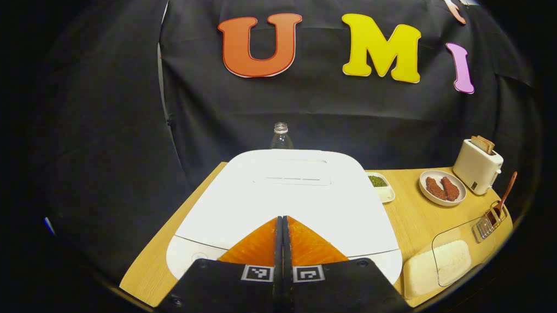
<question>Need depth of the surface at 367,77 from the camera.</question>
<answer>Roughly 526 mm from the viewpoint.</answer>
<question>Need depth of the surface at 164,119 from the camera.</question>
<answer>Roughly 636 mm from the viewpoint.</answer>
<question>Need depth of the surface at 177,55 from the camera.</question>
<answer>Roughly 523 mm from the viewpoint.</answer>
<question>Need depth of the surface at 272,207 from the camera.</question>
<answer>Roughly 214 mm from the viewpoint.</answer>
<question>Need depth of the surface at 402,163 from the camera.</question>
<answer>Roughly 683 mm from the viewpoint.</answer>
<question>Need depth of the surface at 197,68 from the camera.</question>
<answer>Roughly 567 mm from the viewpoint.</answer>
